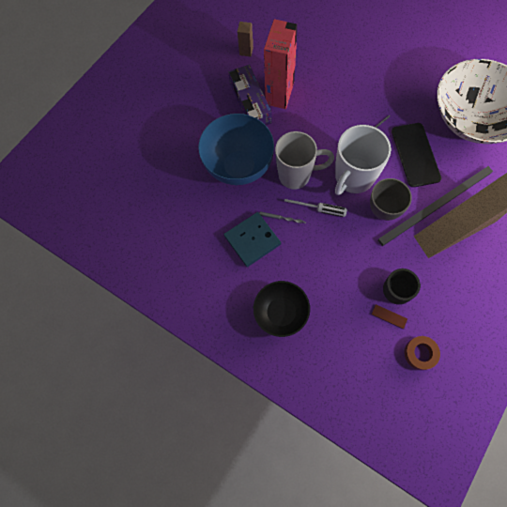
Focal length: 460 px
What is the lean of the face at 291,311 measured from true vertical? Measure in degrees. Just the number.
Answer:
87
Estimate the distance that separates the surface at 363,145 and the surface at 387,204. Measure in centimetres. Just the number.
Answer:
12.4
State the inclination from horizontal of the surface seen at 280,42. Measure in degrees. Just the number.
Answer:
0
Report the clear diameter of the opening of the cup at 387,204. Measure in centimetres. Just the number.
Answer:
6.9
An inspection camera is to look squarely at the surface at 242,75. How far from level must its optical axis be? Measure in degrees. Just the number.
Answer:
90
